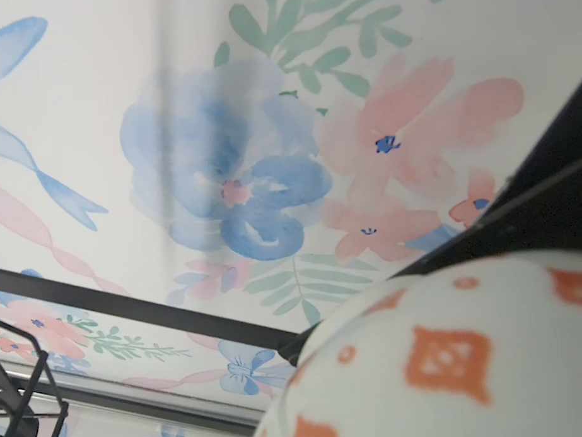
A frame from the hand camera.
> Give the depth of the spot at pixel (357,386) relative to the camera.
Looks like 6.1 centimetres.
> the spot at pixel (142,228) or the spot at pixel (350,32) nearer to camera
It looks like the spot at pixel (350,32) is nearer.
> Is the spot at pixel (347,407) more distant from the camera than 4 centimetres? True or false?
True.
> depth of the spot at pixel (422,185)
It's about 26.5 centimetres away.
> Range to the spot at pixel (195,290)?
Approximately 37.0 centimetres.
